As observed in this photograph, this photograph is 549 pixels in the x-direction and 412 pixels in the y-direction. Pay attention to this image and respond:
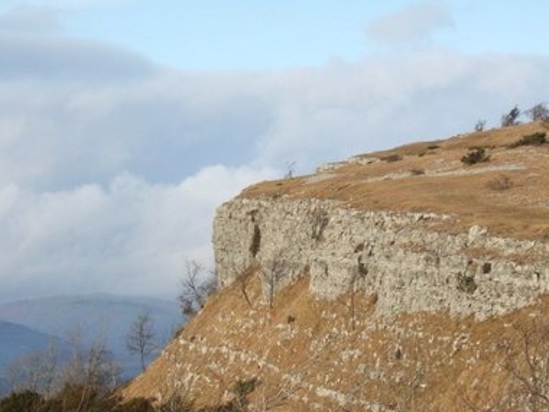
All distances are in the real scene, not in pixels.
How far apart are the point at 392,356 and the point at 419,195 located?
16.8 metres

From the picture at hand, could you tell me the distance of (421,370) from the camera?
4636 cm

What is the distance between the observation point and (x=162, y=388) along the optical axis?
67329mm

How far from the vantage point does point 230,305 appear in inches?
2837

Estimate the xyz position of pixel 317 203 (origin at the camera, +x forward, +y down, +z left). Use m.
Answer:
(69.57, -0.21, -3.25)

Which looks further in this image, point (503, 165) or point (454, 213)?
point (503, 165)

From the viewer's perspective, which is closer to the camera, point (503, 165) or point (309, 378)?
point (309, 378)

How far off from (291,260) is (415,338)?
20.8 meters

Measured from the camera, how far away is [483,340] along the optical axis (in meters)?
44.5

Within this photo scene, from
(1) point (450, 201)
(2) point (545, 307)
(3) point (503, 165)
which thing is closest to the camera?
(2) point (545, 307)

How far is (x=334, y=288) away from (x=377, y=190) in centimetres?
1185

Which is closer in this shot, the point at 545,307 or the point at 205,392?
the point at 545,307

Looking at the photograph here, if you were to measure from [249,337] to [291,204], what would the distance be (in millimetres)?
12495

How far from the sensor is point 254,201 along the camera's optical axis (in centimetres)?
7911

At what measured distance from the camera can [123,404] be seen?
71.0 meters

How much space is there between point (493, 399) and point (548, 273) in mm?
7137

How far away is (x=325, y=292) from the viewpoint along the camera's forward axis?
2371 inches

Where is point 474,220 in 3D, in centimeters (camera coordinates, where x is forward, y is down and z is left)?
(5220, 82, -1154)

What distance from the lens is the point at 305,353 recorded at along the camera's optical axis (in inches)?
2217

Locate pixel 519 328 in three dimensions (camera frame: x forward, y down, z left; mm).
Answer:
(42092, 5752, -11491)

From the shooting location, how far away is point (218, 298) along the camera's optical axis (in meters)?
76.1

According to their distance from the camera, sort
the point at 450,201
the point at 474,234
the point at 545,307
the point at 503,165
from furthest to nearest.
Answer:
the point at 503,165, the point at 450,201, the point at 474,234, the point at 545,307

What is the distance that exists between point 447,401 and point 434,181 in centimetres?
3191
